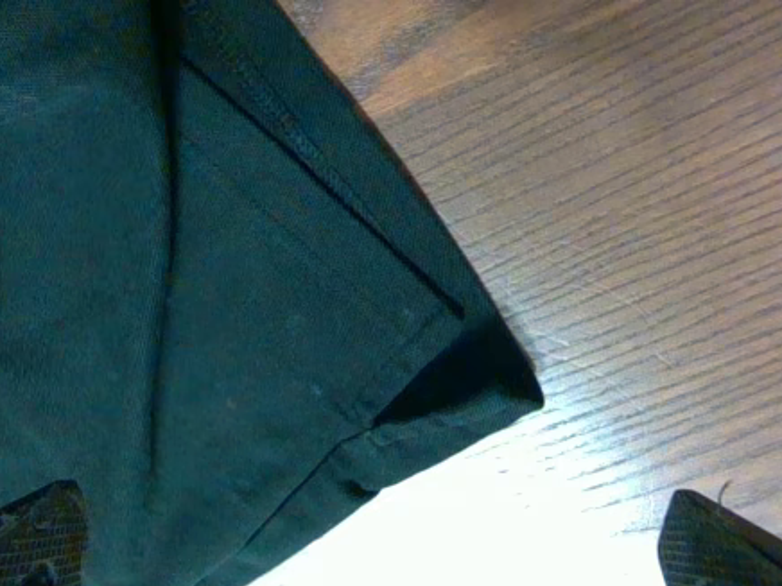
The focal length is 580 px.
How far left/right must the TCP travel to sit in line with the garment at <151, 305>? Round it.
0.07 m left
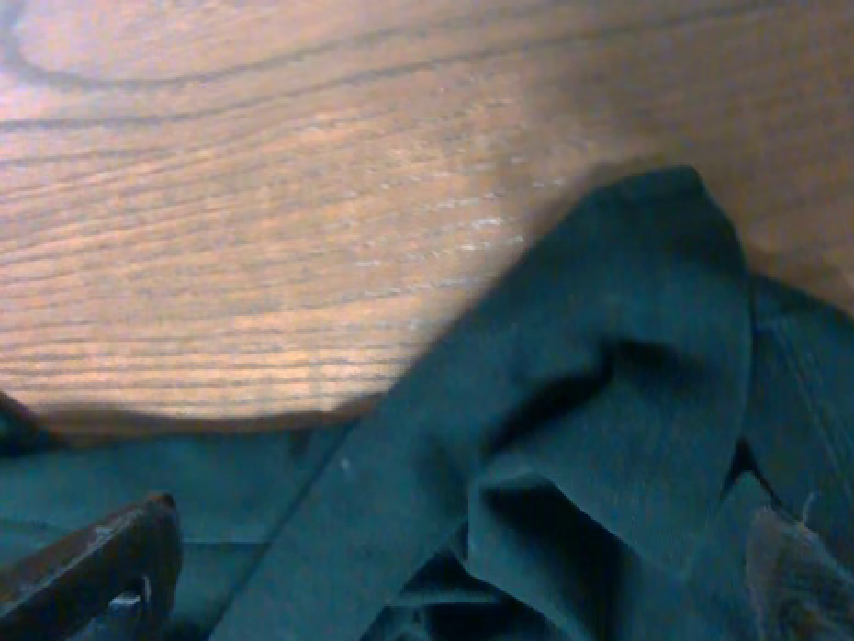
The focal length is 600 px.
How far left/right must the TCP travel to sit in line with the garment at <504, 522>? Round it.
0.01 m right
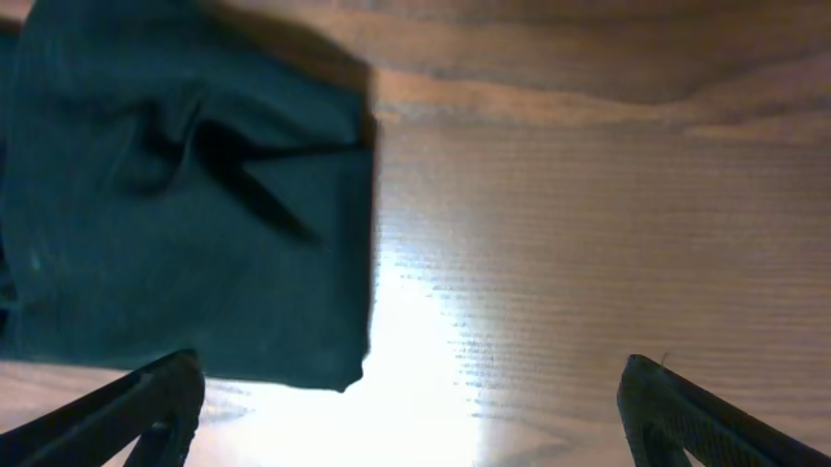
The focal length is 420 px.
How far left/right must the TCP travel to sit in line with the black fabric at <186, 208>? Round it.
0.11 m left
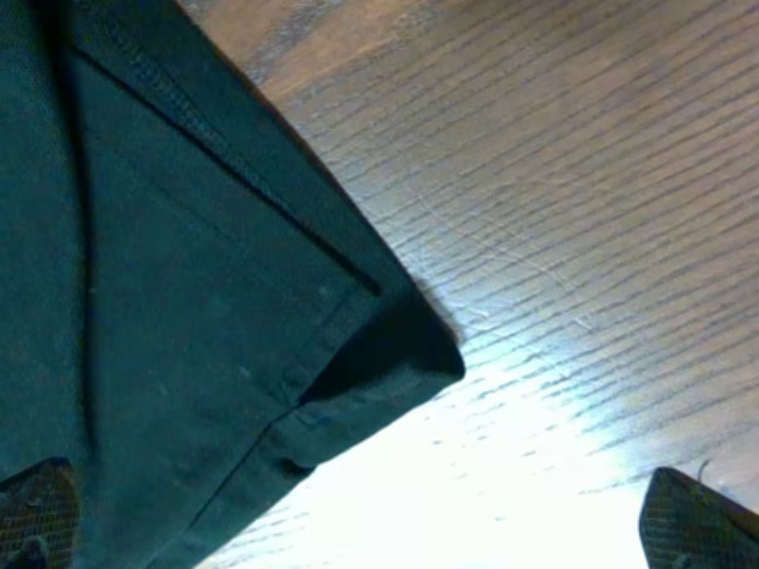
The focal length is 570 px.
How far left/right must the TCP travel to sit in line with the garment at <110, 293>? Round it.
0.08 m left
